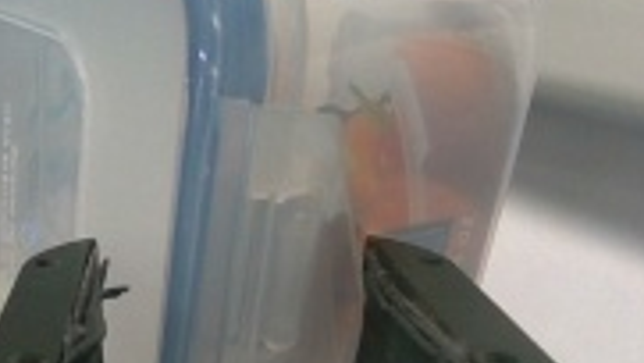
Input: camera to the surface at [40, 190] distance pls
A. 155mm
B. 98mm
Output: A. 155mm
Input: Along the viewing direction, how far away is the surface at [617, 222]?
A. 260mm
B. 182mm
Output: A. 260mm
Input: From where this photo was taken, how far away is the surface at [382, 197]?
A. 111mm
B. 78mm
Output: A. 111mm
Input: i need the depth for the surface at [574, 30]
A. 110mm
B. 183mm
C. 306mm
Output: C. 306mm
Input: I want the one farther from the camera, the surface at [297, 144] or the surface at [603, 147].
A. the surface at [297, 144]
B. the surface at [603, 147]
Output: B. the surface at [603, 147]
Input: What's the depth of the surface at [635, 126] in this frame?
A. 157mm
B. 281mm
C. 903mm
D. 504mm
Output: B. 281mm
